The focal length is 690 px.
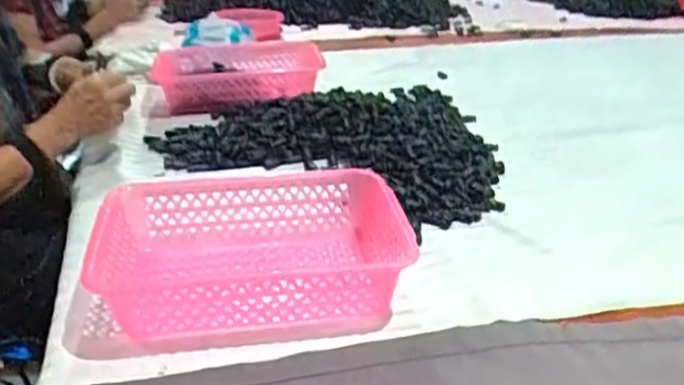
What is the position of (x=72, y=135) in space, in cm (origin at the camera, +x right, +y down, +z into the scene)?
(-37.4, -7.9, 95.7)

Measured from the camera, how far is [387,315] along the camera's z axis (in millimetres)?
683

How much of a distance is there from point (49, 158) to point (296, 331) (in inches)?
19.71

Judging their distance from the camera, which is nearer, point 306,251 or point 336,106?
point 306,251

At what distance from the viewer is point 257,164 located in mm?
1019

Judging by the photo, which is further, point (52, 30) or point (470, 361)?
point (52, 30)

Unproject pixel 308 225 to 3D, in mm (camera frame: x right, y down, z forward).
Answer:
(-40, 40, 830)

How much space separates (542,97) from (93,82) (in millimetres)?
888

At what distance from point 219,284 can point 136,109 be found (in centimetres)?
69.3

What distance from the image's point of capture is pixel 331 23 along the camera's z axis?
77.83 inches

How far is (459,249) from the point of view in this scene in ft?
2.636

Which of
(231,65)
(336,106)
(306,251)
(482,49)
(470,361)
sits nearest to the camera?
(470,361)

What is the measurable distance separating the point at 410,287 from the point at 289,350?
0.160 m

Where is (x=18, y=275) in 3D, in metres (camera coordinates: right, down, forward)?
(-0.448, 0.114, 0.956)

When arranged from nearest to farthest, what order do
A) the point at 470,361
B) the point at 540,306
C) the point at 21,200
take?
the point at 470,361 → the point at 540,306 → the point at 21,200

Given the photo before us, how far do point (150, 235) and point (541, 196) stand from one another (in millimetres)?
510

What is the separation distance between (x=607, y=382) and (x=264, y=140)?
630mm

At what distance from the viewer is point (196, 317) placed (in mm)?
642

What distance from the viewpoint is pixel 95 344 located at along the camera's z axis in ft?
2.130

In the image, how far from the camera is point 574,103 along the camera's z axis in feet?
4.719

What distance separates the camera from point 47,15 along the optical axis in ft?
5.753

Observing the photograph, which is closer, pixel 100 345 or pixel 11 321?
pixel 100 345

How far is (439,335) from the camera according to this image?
65.0 centimetres
